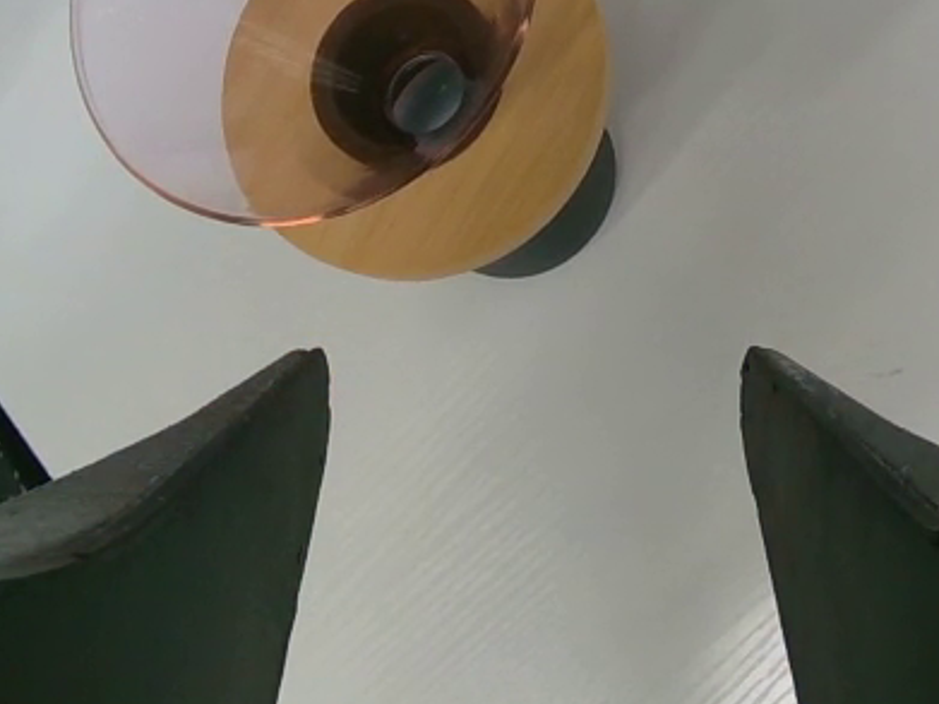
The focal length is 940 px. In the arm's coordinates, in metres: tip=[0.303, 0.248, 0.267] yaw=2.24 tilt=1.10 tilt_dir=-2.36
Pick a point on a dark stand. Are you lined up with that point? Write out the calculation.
Dark stand: pixel (601, 195)
Spot straight below the gripper: (663, 419)
Error right in the image ≈ -0.022 m
Error up in the image ≈ 0.091 m
Image right, in the arm's axes = (cos(yaw), sin(yaw)) = (cos(2.24), sin(2.24)) = (-0.620, 0.784)
Image up, in the arm's axes = (-sin(yaw), cos(yaw)) = (-0.784, -0.620)
Move = error right · image right + error up · image up = -0.022 · (-0.620, 0.784) + 0.091 · (-0.784, -0.620) = (-0.058, -0.074) m
Target = tip + move = (0.303, 0.248) + (-0.058, -0.074) = (0.245, 0.174) m
Distance to move = √((-0.058)² + (-0.074)²) = 0.094 m
Lined up (within 0.02 m)? 0.094 ≥ 0.02, so no
